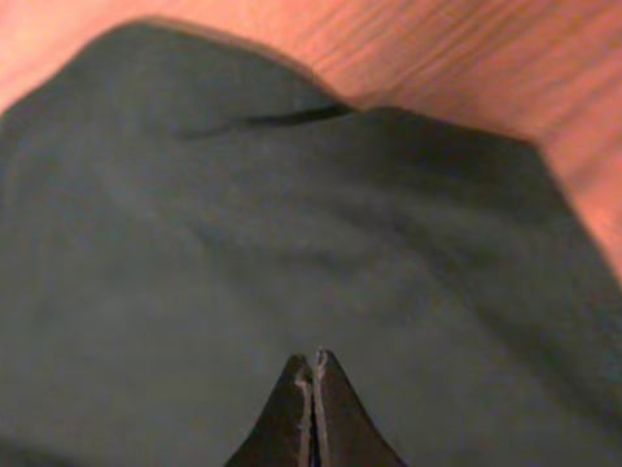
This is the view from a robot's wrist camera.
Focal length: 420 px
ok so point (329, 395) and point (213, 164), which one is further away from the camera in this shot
Point (213, 164) lies farther out.
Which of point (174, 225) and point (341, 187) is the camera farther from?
Point (174, 225) is the farther one.
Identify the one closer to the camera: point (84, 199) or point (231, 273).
Point (231, 273) is in front.
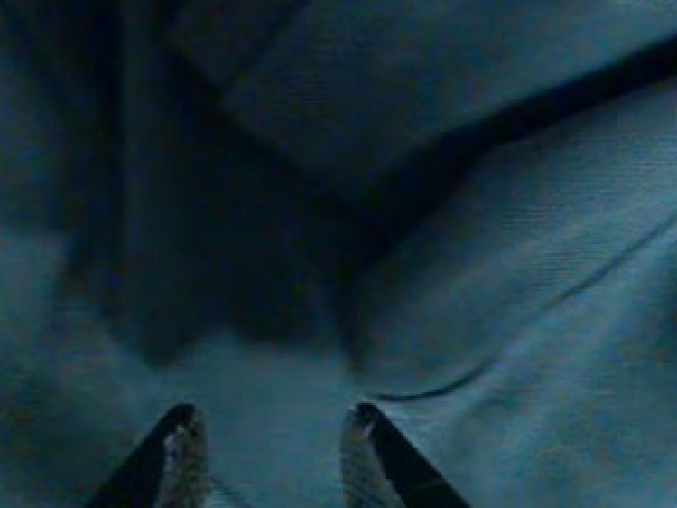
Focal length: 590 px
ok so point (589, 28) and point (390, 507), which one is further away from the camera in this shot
Point (589, 28) lies farther out.
